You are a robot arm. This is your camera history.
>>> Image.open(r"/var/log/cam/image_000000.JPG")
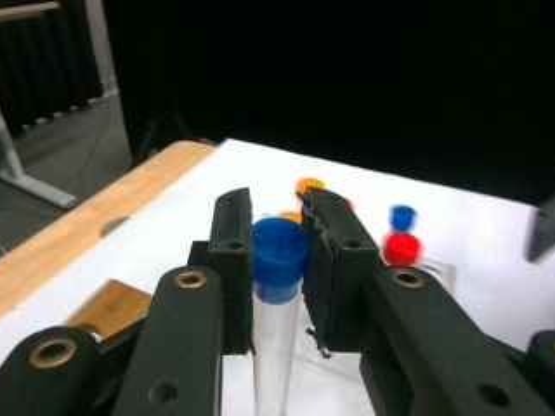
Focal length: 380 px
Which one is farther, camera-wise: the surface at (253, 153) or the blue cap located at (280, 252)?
the surface at (253, 153)
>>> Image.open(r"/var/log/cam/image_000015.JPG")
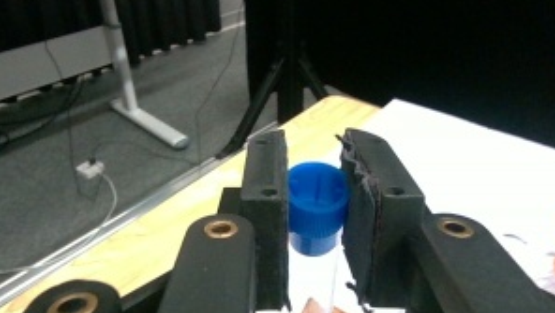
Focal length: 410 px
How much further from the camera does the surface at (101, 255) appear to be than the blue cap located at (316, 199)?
0.266 m
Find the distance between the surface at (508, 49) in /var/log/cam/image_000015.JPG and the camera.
0.934 m
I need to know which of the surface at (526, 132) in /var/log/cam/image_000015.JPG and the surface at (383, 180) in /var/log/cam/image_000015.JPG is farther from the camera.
the surface at (526, 132) in /var/log/cam/image_000015.JPG
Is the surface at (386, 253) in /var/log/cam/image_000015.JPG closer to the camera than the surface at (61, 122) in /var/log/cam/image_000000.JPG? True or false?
true
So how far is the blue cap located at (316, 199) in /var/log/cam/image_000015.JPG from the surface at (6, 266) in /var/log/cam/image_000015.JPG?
1.273 m
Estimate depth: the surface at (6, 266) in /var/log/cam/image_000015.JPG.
1.087 m
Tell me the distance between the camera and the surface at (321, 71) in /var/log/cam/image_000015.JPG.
1.461 m
